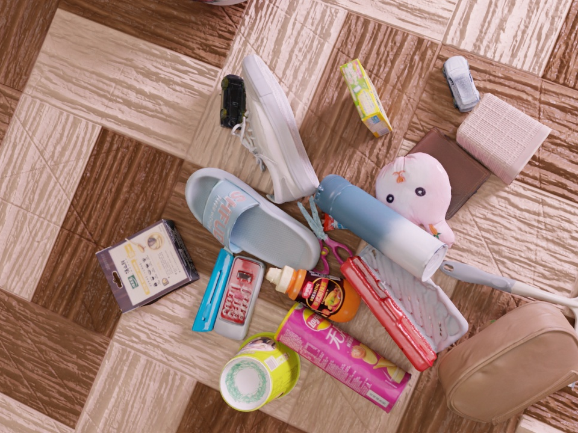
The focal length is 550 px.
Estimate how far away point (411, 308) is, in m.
0.79
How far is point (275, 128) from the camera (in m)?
0.84
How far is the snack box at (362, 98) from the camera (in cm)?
83.7
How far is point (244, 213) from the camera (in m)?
0.83
